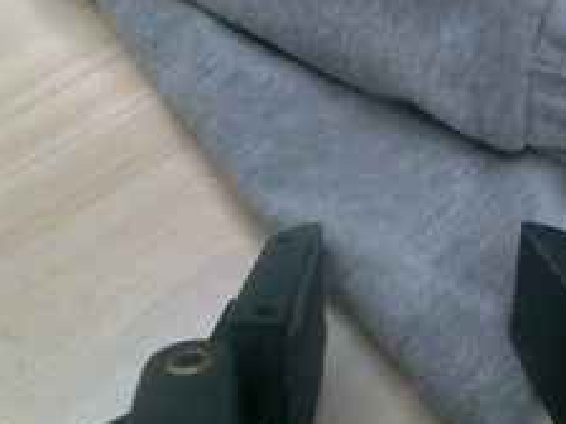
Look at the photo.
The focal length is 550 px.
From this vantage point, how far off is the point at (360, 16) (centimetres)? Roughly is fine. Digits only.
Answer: 11
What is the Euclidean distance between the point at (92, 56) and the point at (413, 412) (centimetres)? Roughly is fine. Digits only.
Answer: 11
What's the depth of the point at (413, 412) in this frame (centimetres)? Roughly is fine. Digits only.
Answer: 10
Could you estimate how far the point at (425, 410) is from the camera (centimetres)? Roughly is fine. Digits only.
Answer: 10
